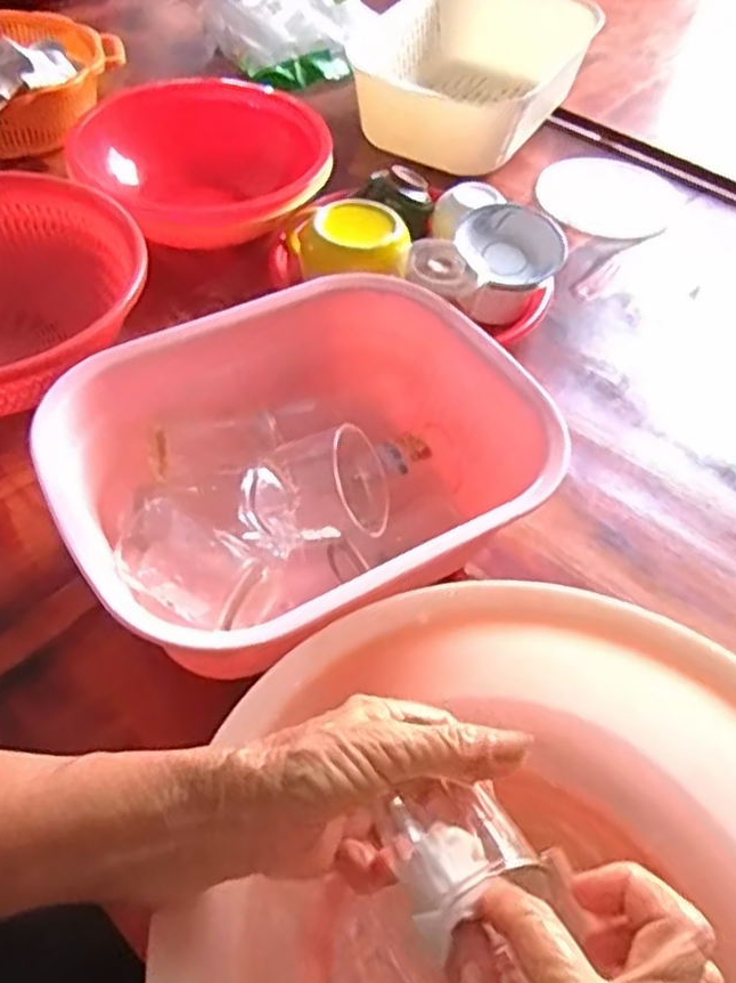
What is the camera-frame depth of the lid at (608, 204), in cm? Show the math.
Edges: (537, 178), (672, 221)
Physical span across the line of sight ≈ 15.9 cm
Apparent span = √((672 − 537)² + (221 − 178)²) = 142 px
Focal length ≈ 800 px
Distance from the camera = focal length × physical span ÷ apparent span = 800 × 15.9 ÷ 142 = 89.6 cm
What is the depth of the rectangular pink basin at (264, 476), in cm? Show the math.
Edges: (86, 582), (517, 359)
Physical span across the line of sight ≈ 32.4 cm
Apparent span = √((517 − 86)² + (582 − 359)²) = 485 px
Distance from the camera = focal length × physical span ÷ apparent span = 800 × 32.4 ÷ 485 = 53.4 cm
